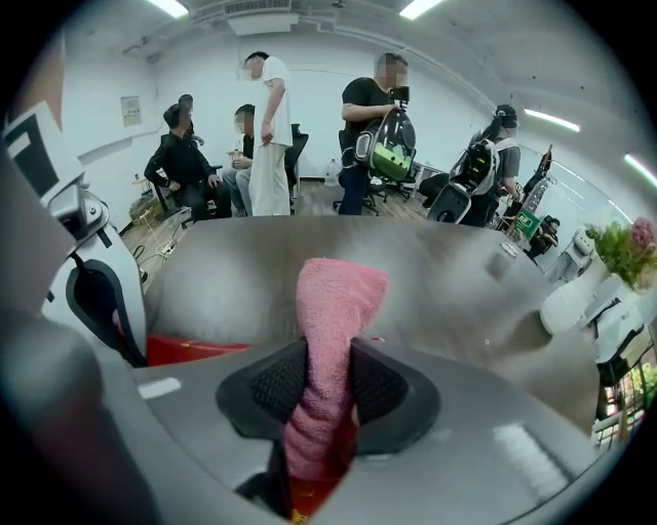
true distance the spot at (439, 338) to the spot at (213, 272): 13.4 inches
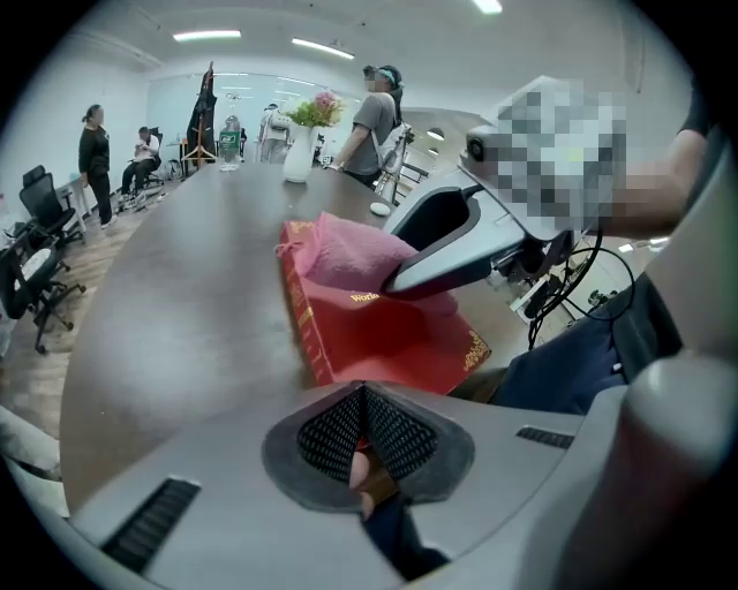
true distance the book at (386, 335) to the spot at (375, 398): 2.4 inches
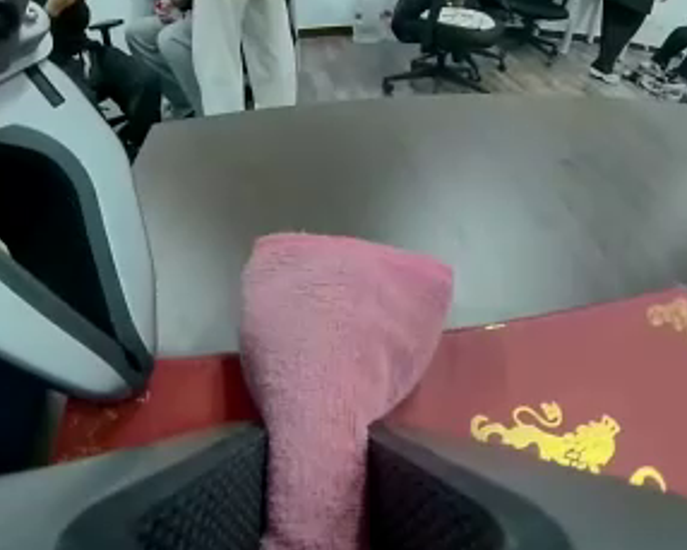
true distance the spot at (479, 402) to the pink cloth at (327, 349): 2.2 inches
